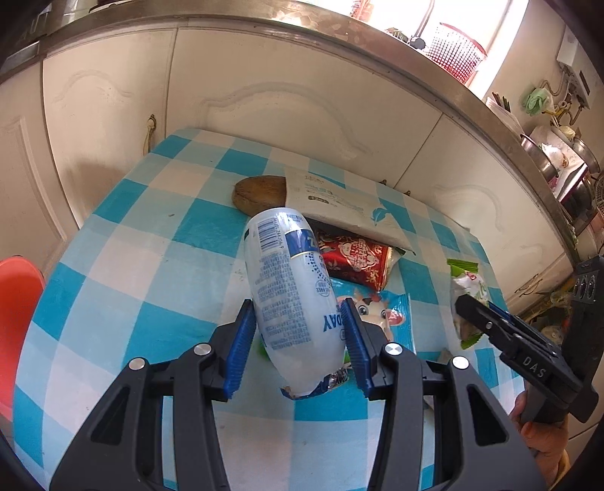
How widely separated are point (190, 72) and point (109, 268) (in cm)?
28.3

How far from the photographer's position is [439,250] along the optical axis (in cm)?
29.8

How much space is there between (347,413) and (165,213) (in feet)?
0.712

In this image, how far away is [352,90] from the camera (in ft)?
0.832

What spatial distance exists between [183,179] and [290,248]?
0.174 metres

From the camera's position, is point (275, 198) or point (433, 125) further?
point (433, 125)

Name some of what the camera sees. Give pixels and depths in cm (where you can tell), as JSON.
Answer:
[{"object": "checked table", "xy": [125, 264], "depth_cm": 13.9}, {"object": "red stool", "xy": [17, 302]}]

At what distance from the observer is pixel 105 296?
11.8 cm

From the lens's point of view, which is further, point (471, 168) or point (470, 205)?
point (470, 205)

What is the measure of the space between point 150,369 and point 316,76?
0.332 m

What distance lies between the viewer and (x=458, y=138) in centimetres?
27.4

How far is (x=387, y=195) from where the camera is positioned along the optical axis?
336 mm

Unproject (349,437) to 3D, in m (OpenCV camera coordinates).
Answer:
(0.034, 0.128, 0.114)

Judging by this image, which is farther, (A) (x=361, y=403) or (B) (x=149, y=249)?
(B) (x=149, y=249)

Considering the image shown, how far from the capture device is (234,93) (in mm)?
264

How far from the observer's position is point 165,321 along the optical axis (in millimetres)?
128

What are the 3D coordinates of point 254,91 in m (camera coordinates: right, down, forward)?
(-0.061, -0.214, 0.262)

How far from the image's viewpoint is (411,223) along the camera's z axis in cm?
31.3
